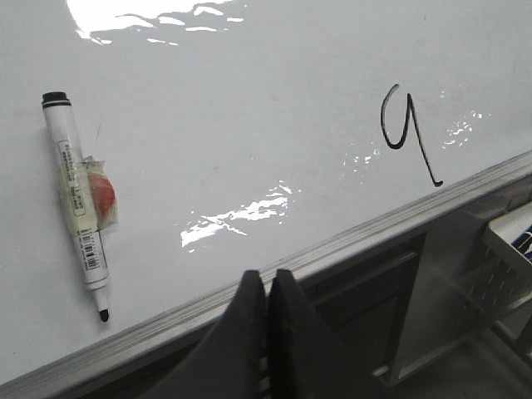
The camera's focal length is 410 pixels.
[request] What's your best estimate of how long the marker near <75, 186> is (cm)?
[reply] Roughly 13.5 cm.
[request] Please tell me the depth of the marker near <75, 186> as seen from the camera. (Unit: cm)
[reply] Roughly 23.2 cm.
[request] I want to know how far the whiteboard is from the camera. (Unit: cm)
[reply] Roughly 29.1 cm.
